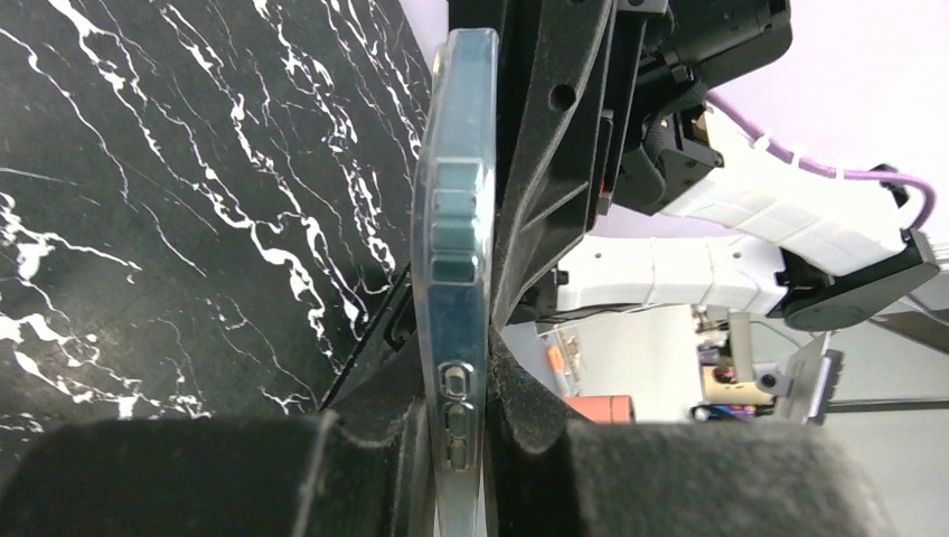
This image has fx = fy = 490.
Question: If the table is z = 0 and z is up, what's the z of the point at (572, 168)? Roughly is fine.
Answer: 23 cm

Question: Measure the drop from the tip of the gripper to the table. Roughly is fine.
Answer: 20 cm

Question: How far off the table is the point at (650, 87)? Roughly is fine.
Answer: 26 cm

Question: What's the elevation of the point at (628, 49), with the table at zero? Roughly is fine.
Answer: 26 cm

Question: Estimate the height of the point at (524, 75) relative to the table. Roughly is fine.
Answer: 23 cm

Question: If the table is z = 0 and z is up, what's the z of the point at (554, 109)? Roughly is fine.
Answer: 24 cm

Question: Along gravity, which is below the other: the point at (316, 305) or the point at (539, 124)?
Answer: the point at (316, 305)

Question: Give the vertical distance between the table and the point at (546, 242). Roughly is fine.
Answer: 22 cm

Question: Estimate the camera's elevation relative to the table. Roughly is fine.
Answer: 27 cm

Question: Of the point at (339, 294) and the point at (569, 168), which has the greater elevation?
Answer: the point at (569, 168)

